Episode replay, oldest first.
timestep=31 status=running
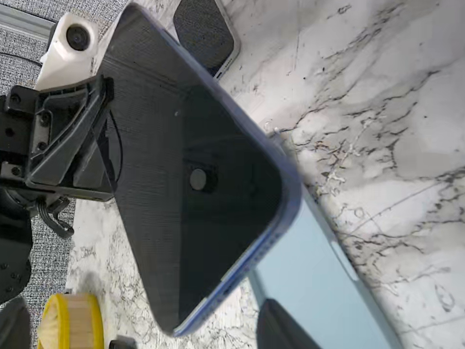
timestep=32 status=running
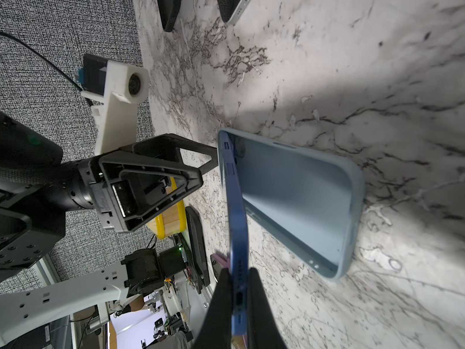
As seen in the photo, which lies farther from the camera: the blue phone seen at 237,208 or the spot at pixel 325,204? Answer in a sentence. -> Between the blue phone seen at 237,208 and the spot at pixel 325,204, the more distant from the lens is the spot at pixel 325,204.
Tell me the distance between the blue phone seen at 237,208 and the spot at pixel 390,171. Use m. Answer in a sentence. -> As the crow flies, the blue phone seen at 237,208 to the spot at pixel 390,171 is 0.073 m.
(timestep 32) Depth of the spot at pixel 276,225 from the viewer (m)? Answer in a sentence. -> The estimated depth of the spot at pixel 276,225 from the camera is 0.162 m.
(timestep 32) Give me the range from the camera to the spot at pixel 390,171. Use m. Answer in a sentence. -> Relative to the camera, the spot at pixel 390,171 sits at a depth of 0.087 m.
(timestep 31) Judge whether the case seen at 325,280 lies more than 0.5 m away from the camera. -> nope
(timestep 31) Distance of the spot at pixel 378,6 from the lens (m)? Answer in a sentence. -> The distance from the camera to the spot at pixel 378,6 comes out to 0.222 m.
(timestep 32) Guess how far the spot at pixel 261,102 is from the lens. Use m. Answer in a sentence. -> From the lens, the spot at pixel 261,102 is about 0.154 m away.
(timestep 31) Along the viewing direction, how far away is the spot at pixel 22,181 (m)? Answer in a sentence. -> The camera is separated from the spot at pixel 22,181 by 0.199 m.
